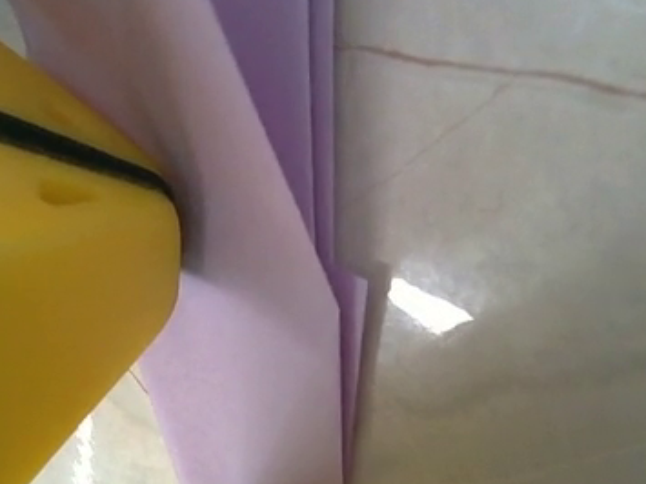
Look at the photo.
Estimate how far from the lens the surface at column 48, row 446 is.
around 64 millimeters

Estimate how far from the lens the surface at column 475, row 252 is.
around 63 millimeters

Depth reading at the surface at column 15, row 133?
around 70 millimeters

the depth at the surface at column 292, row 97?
around 68 millimeters

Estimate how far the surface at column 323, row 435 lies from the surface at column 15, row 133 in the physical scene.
around 45 millimeters

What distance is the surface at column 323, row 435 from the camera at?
around 77 millimeters

